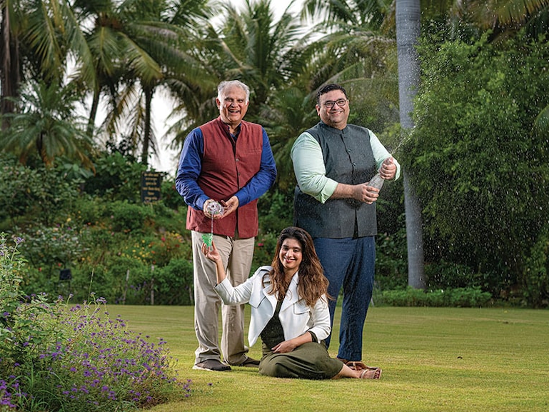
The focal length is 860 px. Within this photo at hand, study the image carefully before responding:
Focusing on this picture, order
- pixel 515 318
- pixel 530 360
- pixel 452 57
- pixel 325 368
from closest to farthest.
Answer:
pixel 325 368 < pixel 530 360 < pixel 515 318 < pixel 452 57

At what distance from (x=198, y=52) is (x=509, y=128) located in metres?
13.3

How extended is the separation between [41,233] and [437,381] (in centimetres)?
1248

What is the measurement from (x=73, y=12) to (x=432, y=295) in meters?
15.4

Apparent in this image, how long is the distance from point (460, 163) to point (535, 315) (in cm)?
433

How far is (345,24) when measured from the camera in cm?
2441

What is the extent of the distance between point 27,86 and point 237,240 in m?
19.5

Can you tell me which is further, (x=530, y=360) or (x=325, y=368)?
(x=530, y=360)

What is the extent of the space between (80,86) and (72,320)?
23.0 meters

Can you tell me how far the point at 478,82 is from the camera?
17341 millimetres

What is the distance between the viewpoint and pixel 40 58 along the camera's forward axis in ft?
86.7

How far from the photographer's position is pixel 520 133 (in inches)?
660

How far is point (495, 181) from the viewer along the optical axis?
1631 cm

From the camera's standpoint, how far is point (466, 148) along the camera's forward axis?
16.8 metres

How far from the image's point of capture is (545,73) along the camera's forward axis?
17.9 metres

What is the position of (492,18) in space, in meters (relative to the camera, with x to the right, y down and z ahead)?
(4.54, -3.89, 17.87)

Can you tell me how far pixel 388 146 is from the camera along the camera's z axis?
18.2m

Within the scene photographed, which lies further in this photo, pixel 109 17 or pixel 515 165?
pixel 109 17

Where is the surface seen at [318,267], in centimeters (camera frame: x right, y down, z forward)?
(28, 39, 552)

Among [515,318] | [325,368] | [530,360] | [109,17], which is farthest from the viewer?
[109,17]

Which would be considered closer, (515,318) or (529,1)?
(515,318)

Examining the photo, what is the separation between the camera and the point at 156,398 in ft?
14.8

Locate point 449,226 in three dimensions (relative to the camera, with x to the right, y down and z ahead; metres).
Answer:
(3.53, 0.42, 17.36)
